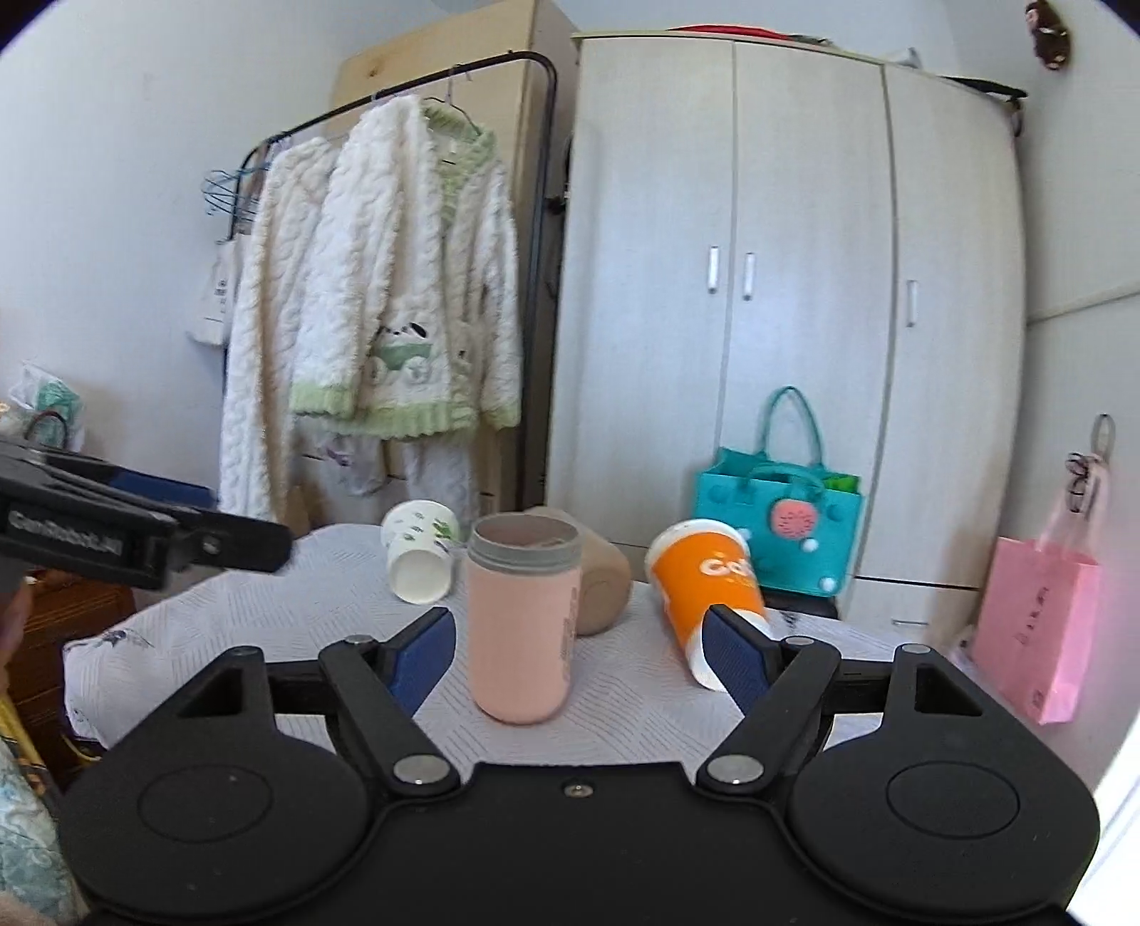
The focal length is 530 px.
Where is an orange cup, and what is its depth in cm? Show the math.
Pixel: (698, 564)
Endpoints: (670, 621), (756, 581)
Size in the image = √((756 − 670)² + (621 − 581)²) = 95 px
Real size ≈ 6.9 cm
Depth = focal length × real size ÷ size in the image = 530 × 6.9 ÷ 95 = 38.5 cm
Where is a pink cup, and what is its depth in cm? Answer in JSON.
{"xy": [524, 560], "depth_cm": 25.3}
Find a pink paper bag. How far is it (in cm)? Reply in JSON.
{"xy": [1027, 577], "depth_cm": 67.0}
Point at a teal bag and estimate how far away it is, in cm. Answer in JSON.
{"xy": [797, 516], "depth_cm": 82.1}
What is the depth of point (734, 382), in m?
1.013
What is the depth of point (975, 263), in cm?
81.3
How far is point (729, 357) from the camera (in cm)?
100.5
